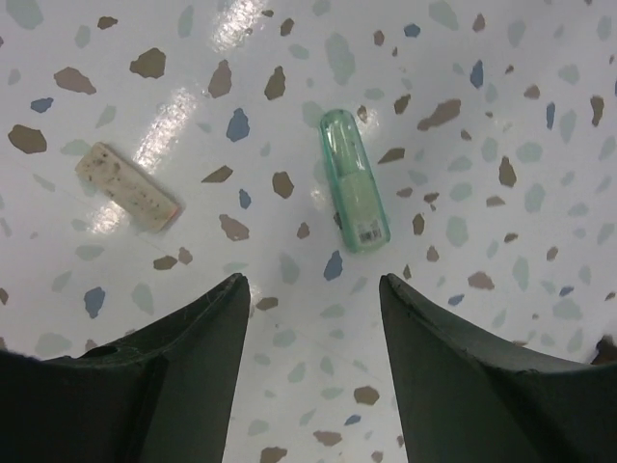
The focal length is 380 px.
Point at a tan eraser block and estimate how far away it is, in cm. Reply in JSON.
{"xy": [127, 186], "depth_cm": 20.6}
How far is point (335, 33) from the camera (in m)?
0.22
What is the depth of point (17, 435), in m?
0.04
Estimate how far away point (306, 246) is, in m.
0.24
